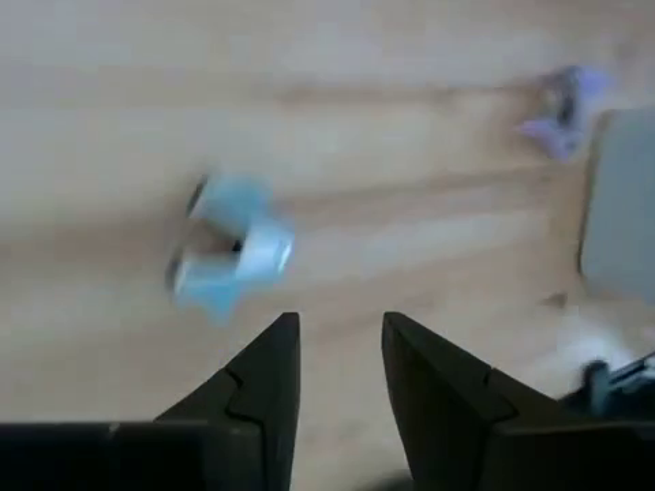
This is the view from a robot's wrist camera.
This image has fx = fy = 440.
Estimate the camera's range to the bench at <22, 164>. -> around 14.1 centimetres
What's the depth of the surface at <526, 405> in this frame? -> around 6.4 centimetres
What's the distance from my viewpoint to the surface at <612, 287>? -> around 30.2 centimetres
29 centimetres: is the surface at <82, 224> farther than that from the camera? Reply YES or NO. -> NO
